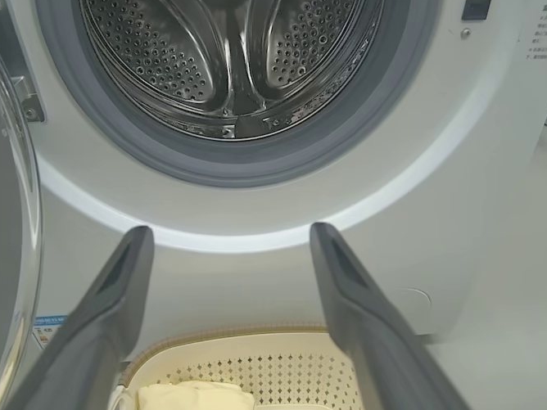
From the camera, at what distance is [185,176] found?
0.393 m

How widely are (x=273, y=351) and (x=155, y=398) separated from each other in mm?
141

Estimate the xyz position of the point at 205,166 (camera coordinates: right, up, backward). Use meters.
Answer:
(-0.069, 0.038, -0.392)

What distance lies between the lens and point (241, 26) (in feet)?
2.117

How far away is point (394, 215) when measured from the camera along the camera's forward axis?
17.43 inches

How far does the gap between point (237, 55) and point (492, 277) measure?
1.891ft

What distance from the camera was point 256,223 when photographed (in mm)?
439

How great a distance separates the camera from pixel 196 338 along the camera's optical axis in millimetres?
437

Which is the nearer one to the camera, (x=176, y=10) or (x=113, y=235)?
(x=113, y=235)

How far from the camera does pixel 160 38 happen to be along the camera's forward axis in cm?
63.8

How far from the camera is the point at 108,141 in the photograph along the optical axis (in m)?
0.363

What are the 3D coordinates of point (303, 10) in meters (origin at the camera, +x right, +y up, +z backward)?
(0.044, 0.293, -0.600)

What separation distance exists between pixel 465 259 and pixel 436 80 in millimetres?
232

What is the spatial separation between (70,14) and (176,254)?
0.251 meters

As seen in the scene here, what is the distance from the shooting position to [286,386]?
50.0 cm

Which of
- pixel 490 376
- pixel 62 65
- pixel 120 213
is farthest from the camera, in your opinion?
pixel 490 376

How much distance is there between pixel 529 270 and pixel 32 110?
803 mm

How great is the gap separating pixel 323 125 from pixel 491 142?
0.162m

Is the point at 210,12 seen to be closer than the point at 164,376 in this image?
No

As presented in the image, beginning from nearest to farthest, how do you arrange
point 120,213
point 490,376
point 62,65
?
point 62,65 < point 120,213 < point 490,376

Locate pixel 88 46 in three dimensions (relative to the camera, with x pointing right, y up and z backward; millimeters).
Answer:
(-160, 137, -322)

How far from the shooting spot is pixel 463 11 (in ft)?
1.140
